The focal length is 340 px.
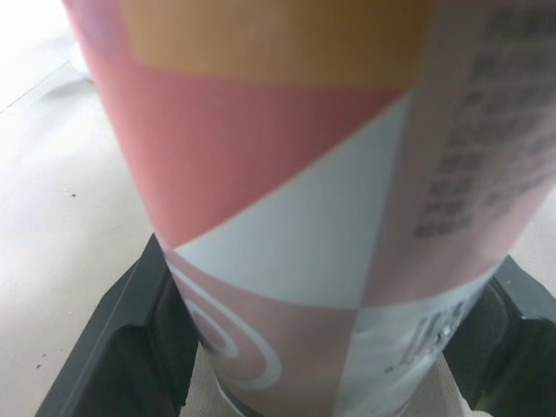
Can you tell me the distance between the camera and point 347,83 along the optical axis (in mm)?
36

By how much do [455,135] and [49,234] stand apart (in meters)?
0.141

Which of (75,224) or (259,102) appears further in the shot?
(75,224)

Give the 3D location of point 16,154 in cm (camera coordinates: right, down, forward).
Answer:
(-13.9, -2.9, 17.9)

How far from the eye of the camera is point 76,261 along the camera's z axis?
0.117 m

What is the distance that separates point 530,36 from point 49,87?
0.304 m

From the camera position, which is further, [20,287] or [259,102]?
[20,287]

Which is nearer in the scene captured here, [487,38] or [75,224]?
[487,38]

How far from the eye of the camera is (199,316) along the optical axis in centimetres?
6.2

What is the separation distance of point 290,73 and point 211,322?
0.044m

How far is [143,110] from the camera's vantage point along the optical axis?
0.149ft

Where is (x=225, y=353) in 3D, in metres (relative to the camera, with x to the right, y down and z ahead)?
(-0.010, 0.026, 0.062)

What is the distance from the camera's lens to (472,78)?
36 mm

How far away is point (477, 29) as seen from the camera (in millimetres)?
33

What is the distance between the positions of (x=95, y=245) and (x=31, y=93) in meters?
0.194

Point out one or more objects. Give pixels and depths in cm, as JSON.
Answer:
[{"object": "tube", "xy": [304, 200], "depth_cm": 4.3}]

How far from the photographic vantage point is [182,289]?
0.199 ft

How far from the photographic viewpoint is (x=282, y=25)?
0.110 feet
